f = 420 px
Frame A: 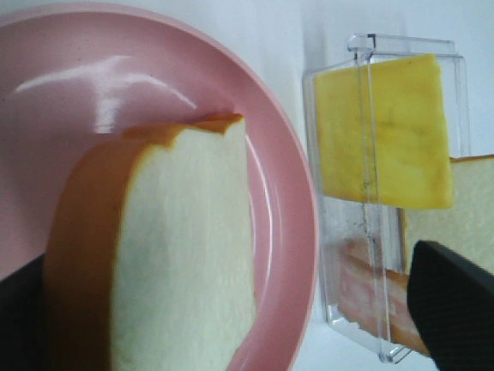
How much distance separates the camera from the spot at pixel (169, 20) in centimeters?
16.6

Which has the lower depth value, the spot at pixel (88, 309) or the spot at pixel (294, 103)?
spot at pixel (88, 309)

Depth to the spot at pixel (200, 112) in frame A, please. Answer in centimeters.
20.4

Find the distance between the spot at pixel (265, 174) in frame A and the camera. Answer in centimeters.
23.2

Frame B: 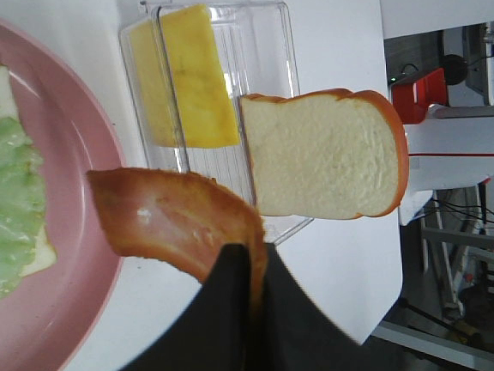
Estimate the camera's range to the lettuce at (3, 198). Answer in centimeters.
20.6

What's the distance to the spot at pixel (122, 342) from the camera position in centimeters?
29.9

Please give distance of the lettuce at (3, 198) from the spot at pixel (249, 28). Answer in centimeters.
25.2

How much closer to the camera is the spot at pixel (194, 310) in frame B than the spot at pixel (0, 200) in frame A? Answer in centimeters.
7.1

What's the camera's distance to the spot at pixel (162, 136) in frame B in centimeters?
27.8

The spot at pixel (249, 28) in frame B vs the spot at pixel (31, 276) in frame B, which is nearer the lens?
spot at pixel (31, 276) in frame B

